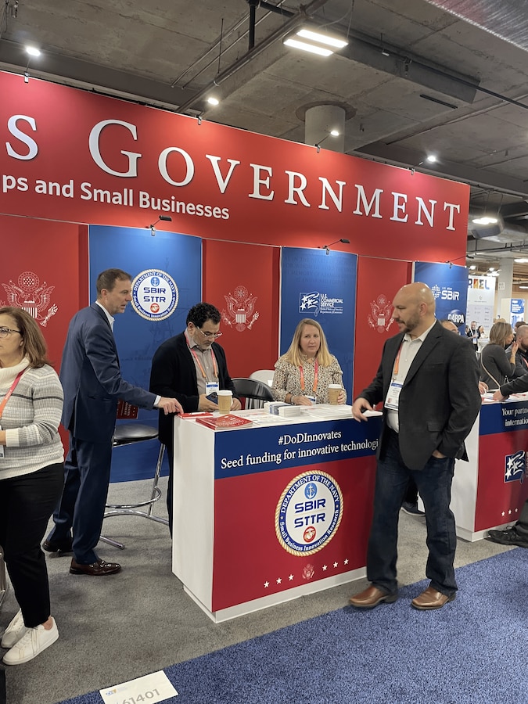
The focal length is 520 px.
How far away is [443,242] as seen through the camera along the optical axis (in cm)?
662

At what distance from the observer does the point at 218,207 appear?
4.90 meters

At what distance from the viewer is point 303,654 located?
7.21 ft

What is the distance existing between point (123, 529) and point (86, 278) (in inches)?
79.4

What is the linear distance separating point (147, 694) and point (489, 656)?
142cm

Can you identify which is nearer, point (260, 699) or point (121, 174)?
point (260, 699)

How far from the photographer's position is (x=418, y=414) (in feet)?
7.91

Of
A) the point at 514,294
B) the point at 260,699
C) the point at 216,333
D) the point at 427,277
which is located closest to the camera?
the point at 260,699

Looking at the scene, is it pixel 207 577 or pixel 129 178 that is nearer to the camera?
pixel 207 577

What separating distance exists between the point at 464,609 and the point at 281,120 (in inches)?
267

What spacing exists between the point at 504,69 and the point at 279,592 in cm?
608

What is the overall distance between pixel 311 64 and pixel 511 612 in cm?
548

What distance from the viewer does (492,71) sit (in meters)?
5.90

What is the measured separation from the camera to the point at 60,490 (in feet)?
7.07

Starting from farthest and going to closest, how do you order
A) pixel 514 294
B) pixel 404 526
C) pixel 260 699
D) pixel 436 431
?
pixel 514 294, pixel 404 526, pixel 436 431, pixel 260 699

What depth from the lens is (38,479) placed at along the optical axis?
2061 millimetres

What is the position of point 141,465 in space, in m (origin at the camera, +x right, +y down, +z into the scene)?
(-1.09, 1.01, 4.59)

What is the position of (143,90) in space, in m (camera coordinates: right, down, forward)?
(-1.48, -3.21, 6.33)

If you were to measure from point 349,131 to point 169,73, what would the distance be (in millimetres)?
2679

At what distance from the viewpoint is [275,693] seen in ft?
6.44

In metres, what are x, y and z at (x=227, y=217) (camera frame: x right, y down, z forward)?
(-0.35, -1.29, 4.96)

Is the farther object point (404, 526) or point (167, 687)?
point (404, 526)

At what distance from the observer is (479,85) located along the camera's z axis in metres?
6.18
